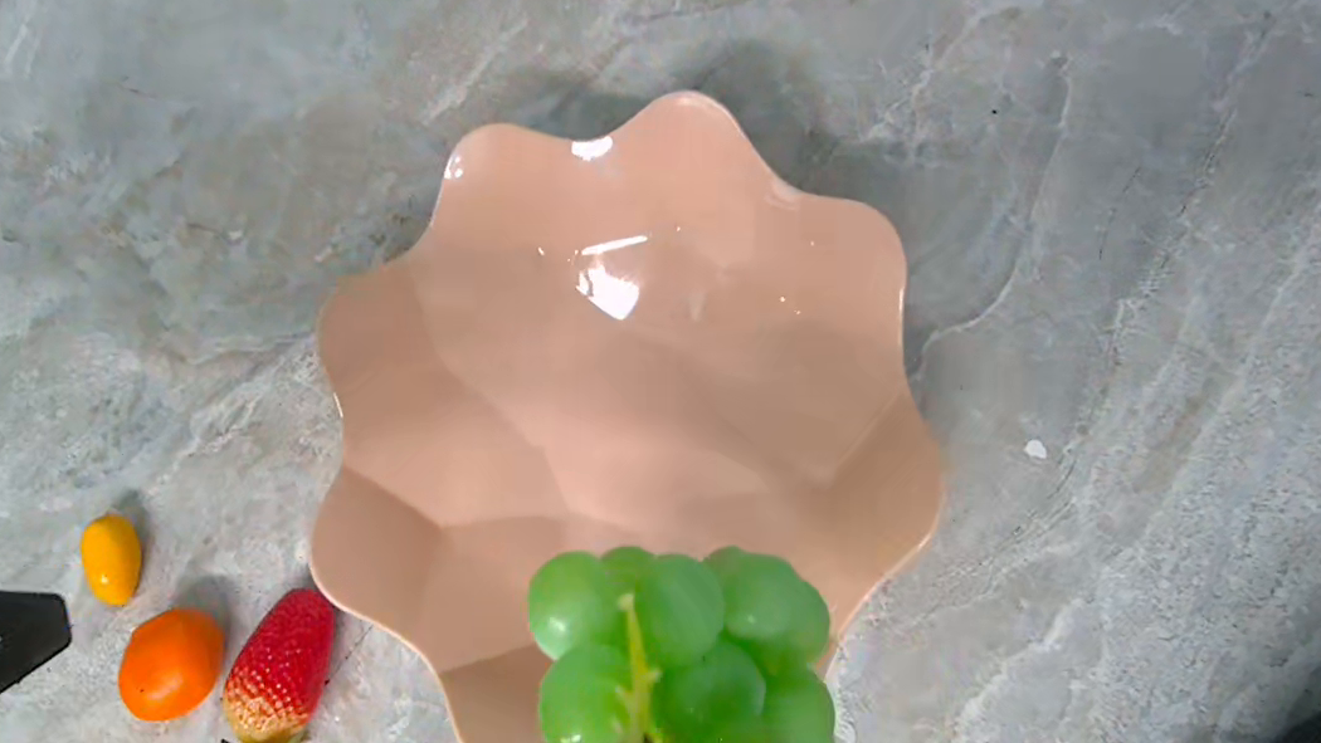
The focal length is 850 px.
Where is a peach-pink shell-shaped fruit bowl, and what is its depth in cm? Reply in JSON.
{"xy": [624, 360], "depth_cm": 40.0}
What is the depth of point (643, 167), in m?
0.384
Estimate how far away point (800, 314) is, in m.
0.364
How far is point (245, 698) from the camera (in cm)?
35.2
